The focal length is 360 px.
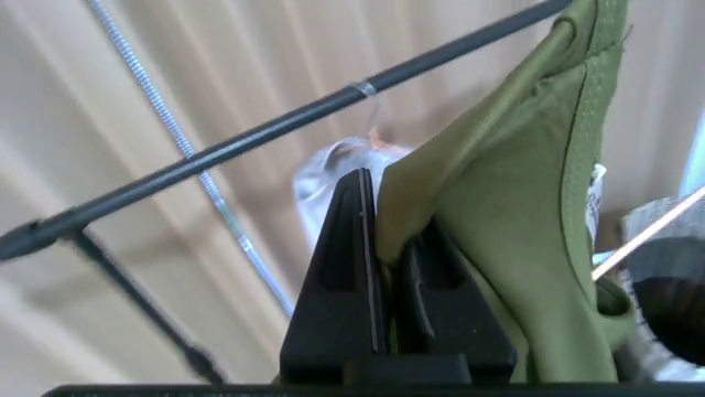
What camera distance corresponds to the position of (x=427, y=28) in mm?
704

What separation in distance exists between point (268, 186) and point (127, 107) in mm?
293

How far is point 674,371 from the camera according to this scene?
0.713 metres

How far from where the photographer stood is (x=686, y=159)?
47.18 inches

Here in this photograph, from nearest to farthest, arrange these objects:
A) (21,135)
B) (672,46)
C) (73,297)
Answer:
(21,135) < (73,297) < (672,46)

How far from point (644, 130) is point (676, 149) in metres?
0.203

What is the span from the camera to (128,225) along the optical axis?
690mm

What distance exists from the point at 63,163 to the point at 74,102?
0.106 metres

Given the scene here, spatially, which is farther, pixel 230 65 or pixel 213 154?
pixel 230 65

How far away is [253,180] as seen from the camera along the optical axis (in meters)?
0.749

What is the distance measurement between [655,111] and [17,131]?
1504mm

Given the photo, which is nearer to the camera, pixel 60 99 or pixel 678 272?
pixel 60 99

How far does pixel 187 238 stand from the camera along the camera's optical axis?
771mm

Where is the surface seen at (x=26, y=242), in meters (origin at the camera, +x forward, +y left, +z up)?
(0.383, 0.347, -0.047)

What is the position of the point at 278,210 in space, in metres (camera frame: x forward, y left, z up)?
(0.810, 0.161, -0.026)

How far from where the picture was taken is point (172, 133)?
63.8 cm

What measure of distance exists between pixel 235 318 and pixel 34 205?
1.661 feet

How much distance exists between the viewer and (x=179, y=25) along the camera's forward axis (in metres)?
0.587

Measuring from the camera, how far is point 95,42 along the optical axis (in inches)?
21.19

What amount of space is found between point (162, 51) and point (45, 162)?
10.64 inches

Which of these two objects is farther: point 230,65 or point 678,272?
point 678,272

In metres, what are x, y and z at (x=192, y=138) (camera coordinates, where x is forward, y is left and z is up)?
(0.664, 0.292, 0.112)

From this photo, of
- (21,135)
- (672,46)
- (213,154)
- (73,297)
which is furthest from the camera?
(672,46)
